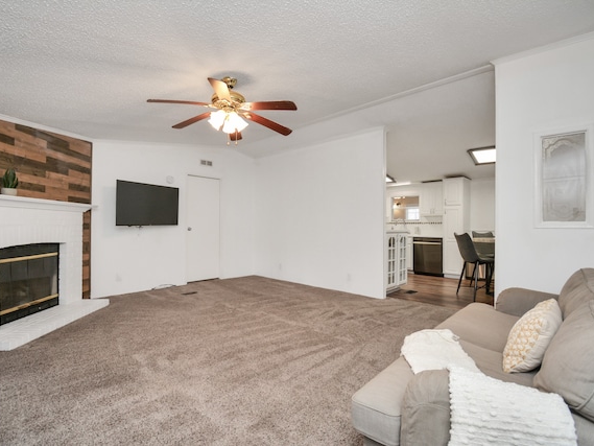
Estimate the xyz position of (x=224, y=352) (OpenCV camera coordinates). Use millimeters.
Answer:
(-623, 1118, 2558)

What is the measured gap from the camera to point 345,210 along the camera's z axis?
494 cm

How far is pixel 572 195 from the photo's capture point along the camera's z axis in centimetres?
244

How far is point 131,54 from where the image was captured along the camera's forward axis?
2316mm

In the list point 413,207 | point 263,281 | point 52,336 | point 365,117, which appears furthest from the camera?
point 413,207

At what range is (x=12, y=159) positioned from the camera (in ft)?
11.1

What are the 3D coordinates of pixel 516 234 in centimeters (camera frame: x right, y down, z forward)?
(192, 10, 268)

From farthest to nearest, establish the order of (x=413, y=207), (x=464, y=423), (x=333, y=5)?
(x=413, y=207) > (x=333, y=5) > (x=464, y=423)

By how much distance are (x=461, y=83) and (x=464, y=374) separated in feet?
10.0

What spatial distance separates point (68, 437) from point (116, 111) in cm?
320

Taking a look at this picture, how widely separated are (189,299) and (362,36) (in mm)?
3894

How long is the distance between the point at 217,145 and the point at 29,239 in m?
3.27

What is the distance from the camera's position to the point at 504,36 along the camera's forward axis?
7.64 feet

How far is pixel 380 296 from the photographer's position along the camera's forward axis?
449cm

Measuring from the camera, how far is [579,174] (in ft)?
7.91

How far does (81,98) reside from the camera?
303cm

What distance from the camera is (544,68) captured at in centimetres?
255

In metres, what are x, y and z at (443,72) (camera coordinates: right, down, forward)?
(1.40, -1.44, 2.89)

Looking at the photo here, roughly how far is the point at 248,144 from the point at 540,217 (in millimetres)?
4533

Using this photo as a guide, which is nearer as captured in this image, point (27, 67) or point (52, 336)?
point (27, 67)

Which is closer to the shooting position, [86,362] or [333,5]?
[333,5]

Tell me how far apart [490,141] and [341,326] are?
12.5 ft
